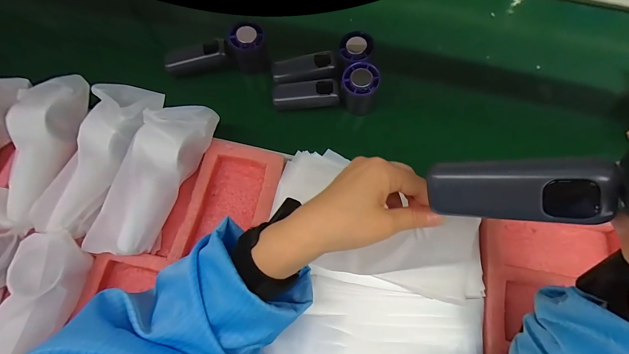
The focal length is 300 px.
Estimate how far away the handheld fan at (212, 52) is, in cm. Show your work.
Opposite edges: (164, 57), (267, 52)
Physical size ~ 15.6 cm
Size in the image = sqrt((267 - 164)**2 + (57 - 52)**2) = 103 px
Distance from the camera = focal length * physical size / size in the image = 300 * 15.6 / 103 = 45.4 cm
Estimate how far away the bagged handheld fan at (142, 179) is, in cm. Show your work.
Opposite edges: (187, 105), (117, 254)
Physical size ~ 20.2 cm
Size in the image = sqrt((187 - 117)**2 + (254 - 105)**2) = 165 px
Distance from the camera = focal length * physical size / size in the image = 300 * 20.2 / 165 = 36.7 cm
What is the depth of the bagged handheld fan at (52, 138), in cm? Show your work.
Opposite edges: (57, 76), (14, 220)
Physical size ~ 18.1 cm
Size in the image = sqrt((57 - 14)**2 + (220 - 76)**2) = 150 px
Distance from the camera = focal length * physical size / size in the image = 300 * 18.1 / 150 = 36.2 cm
